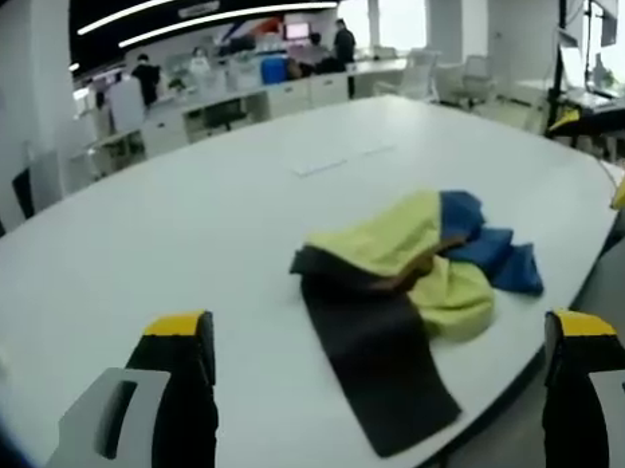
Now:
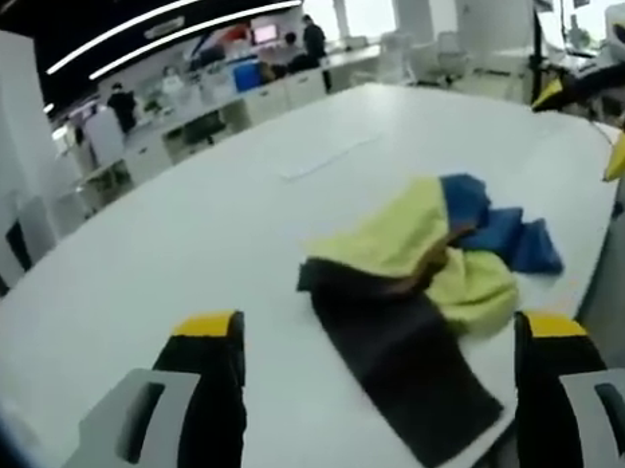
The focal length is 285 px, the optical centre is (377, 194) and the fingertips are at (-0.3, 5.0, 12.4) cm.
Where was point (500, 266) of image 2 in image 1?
[482, 280]
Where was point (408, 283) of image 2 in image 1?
[392, 282]
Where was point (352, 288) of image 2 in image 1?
[339, 279]
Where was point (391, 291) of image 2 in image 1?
[375, 287]
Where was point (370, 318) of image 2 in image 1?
[352, 308]
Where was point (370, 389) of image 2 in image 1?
[341, 374]
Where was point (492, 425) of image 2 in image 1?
[449, 425]
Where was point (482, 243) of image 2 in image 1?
[468, 256]
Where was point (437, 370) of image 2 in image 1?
[406, 366]
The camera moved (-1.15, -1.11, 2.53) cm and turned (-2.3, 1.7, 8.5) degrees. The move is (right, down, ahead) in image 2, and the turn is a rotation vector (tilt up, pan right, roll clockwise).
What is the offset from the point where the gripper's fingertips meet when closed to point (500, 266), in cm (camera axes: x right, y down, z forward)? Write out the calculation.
Match in image 1: (482, 280)
Lens distortion: too large to triangulate
Estimated depth ~ 29.3 cm
Right of the camera ~ 14.0 cm
Down from the camera ~ 8.1 cm
Offset = (right, down, depth) - fingertips = (14.0, 8.1, 29.3) - (-0.3, 5.0, 12.4) = (14.3, 3.1, 16.9) cm
Between the fingers? no
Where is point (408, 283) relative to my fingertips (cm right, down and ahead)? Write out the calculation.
Match in image 1: (392, 282)
Lens distortion: small
With the camera's turn undone = (392, 282) rotated by (2.3, -1.7, -8.5) degrees = (395, 267)
Shift in y = 267 - 283 = -16 px
Pixels from centre = 267 - 194 = 73 px
Depth = (focal length * move down - pixels from centre * move ahead) / shift = (285 * (-1.11) - 73 * 2.53) / (-16) = (-316.35 - 184.69) / (-16) = -501.04 / (-16) = 31.3 cm
Right of the camera ~ 3.6 cm
Down from the camera ~ 10.2 cm
Offset = (right, down, depth) - fingertips = (3.6, 10.2, 31.3) - (-0.3, 5.0, 12.4) = (3.9, 5.2, 18.9) cm
Between the fingers? no
